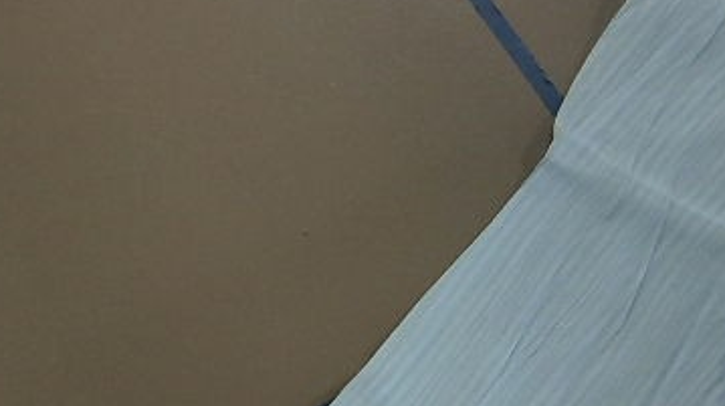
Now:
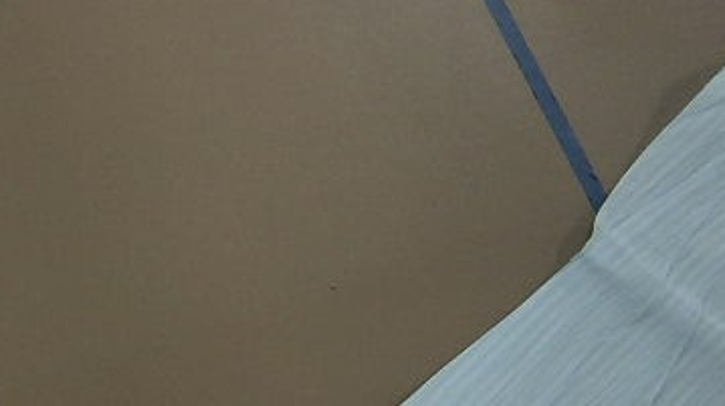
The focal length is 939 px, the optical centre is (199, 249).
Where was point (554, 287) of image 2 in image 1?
[523, 197]
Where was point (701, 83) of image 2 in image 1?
out of view
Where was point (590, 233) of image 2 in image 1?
[551, 138]
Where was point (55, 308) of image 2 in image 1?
[36, 297]
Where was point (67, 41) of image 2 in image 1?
[7, 33]
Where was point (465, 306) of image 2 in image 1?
[438, 229]
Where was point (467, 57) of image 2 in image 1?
out of view
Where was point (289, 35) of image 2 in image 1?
out of view
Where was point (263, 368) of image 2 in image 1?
[249, 323]
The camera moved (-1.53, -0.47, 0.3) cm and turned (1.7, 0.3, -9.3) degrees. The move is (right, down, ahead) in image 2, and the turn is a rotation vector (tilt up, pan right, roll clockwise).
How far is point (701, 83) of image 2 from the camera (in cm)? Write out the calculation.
Same point in image 1: out of view, so can't triangulate
Depth: about 49.5 cm
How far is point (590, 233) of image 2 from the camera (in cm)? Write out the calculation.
Same point in image 1: (551, 138)
Lens distortion: small
With the camera's turn undone = (551, 138) rotated by (-1.7, -0.3, 9.3) degrees = (556, 224)
Shift in x = 556 - 590 = -34 px
Pixels from centre = 556 - 199 = 357 px
Depth = (focal length * move right - pixels from centre * move ahead) / shift = (939 * (-1.53) - 357 * 0.3) / (-34) = (-1436.67 - 107.1) / (-34) = -1543.77 / (-34) = 45.4 cm
